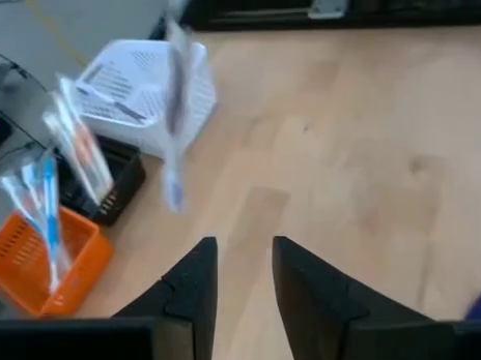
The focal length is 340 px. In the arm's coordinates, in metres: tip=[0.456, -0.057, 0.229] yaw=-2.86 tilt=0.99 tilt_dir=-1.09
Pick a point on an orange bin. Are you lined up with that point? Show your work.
Orange bin: at (13, 265)
Where the gripper would land if lowered vertically: (299, 356)
Error right in the image ≈ -0.358 m
Error up in the image ≈ 0.125 m
Image right, in the arm's axes = (cos(yaw), sin(yaw)) = (cos(-2.86), sin(-2.86)) = (-0.961, -0.278)
Image up, in the arm's axes = (-sin(yaw), cos(yaw)) = (0.278, -0.961)
Move = error right × image right + error up × image up = -0.358 × (-0.961, -0.278) + 0.125 × (0.278, -0.961) = (0.379, -0.021) m
Target = tip + move = (0.456, -0.057) + (0.379, -0.021) = (0.835, -0.078) m
Distance to move = √(0.379² + (-0.021)²) = 0.380 m
Lined up (within 0.02 m)? 0.380 ≥ 0.02, so no
